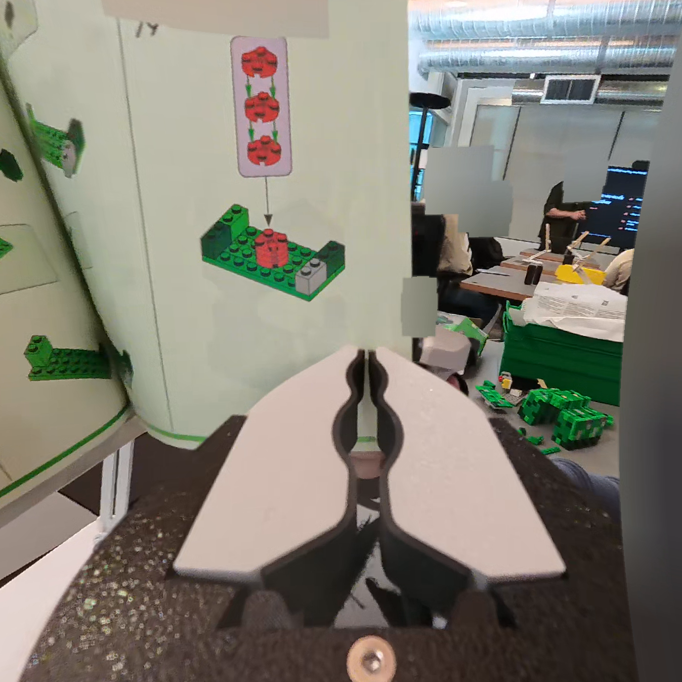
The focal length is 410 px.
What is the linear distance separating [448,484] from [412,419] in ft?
0.068

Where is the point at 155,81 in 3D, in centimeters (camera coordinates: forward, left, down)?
(15.1, 6.1, -8.5)

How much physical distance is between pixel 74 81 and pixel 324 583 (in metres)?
0.187

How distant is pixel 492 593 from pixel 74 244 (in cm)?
21.3

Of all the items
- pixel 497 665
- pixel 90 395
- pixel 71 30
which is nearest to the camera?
pixel 497 665

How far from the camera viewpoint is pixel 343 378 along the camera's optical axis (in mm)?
110

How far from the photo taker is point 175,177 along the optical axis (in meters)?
0.156

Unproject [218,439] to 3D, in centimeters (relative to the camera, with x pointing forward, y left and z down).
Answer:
(8.9, 2.6, 2.2)

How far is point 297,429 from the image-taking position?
9.1cm

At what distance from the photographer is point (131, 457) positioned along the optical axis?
289mm

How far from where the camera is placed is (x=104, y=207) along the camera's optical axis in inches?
6.66

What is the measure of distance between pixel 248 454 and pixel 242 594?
0.030 metres

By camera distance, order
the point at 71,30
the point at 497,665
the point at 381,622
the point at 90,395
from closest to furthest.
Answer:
the point at 497,665 → the point at 71,30 → the point at 90,395 → the point at 381,622

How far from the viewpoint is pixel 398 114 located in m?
0.134

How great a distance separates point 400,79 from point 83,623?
0.152m

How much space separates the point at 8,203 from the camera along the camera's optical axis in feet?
0.587

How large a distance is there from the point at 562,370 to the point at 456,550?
80.8 centimetres

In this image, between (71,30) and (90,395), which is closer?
(71,30)

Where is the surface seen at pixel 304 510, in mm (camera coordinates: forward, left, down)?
(71, 6, 31)

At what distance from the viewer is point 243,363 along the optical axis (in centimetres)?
16.2

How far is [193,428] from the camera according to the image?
0.174 metres

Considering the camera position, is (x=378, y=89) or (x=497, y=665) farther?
(x=378, y=89)

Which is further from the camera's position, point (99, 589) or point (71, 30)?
point (71, 30)
